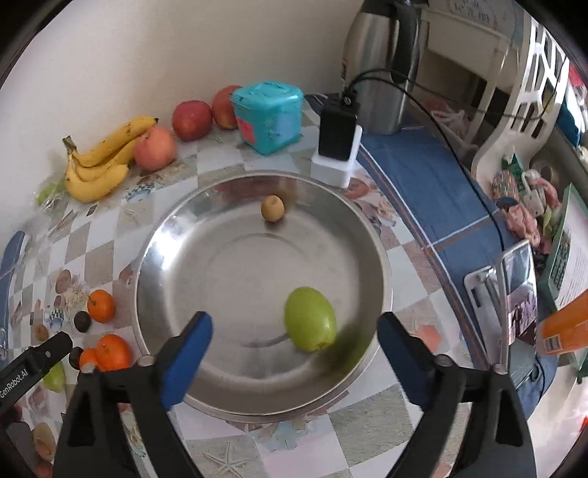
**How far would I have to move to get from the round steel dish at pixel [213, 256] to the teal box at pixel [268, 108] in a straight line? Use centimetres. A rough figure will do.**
18 cm

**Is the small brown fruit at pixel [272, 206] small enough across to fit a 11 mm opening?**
nope

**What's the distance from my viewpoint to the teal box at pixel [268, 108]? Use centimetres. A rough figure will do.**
23 cm

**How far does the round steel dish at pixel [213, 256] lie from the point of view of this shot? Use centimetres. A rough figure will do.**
22 cm

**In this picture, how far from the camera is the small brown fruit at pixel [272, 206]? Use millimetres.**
224 mm

